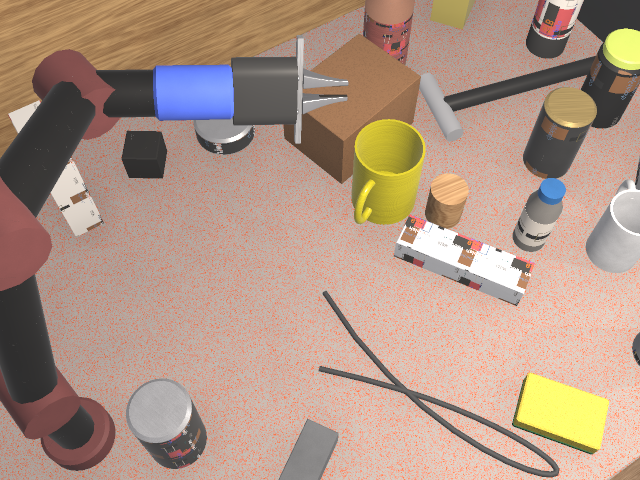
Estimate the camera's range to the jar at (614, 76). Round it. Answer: 38 inches
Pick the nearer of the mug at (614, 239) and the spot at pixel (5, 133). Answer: the mug at (614, 239)
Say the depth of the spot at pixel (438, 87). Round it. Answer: 42 inches
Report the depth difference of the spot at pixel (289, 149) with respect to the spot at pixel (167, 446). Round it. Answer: 12 inches
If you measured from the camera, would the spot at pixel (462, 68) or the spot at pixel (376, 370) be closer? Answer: the spot at pixel (376, 370)
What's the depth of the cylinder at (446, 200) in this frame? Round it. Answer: 37 inches
